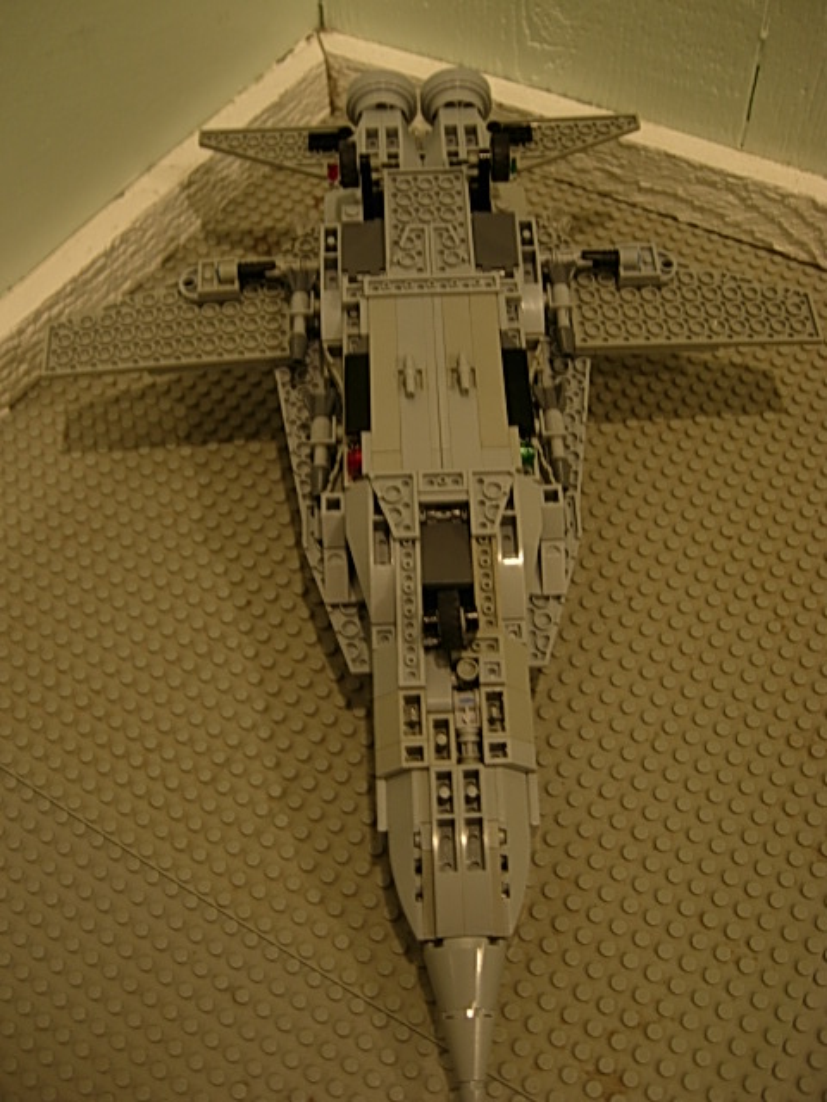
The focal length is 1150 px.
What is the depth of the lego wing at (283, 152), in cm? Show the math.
Endpoints: (198, 136), (349, 136)
True size ~ 6.6 cm
Size in pixels = 349 - 198 = 151 px
Depth = focal length * true size / size in pixels = 1150 * 6.6 / 151 = 50.3 cm
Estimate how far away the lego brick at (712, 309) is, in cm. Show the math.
Endpoints: (571, 313), (813, 304)
True size ~ 9.4 cm
Size in pixels = sqrt((813 - 571)**2 + (313 - 304)**2) = 242 px
Depth = focal length * true size / size in pixels = 1150 * 9.4 / 242 = 44.7 cm
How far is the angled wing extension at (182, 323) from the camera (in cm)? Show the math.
Endpoints: (49, 327), (314, 311)
True size ~ 10.2 cm
Size in pixels = sqrt((314 - 49)**2 + (327 - 311)**2) = 265 px
Depth = focal length * true size / size in pixels = 1150 * 10.2 / 265 = 44.3 cm
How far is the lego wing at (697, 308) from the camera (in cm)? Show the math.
Endpoints: (572, 313), (812, 300)
True size ~ 9.3 cm
Size in pixels = sqrt((812 - 572)**2 + (313 - 300)**2) = 240 px
Depth = focal length * true size / size in pixels = 1150 * 9.3 / 240 = 44.6 cm
